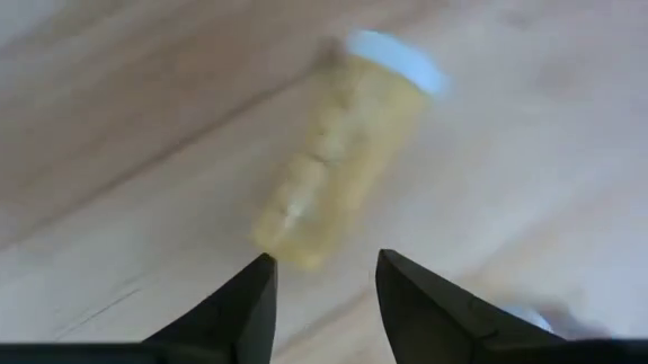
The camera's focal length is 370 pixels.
> Please report the left/right offset of the pale yellow bottle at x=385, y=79 from the gripper. In m, please.
right 0.018 metres
> The pale yellow bottle — how far ahead of the fingertips along the approach axis in m?
~0.020 metres
> vertical gripper-frame offset to the pale yellow bottle in m?
up 0.053 metres
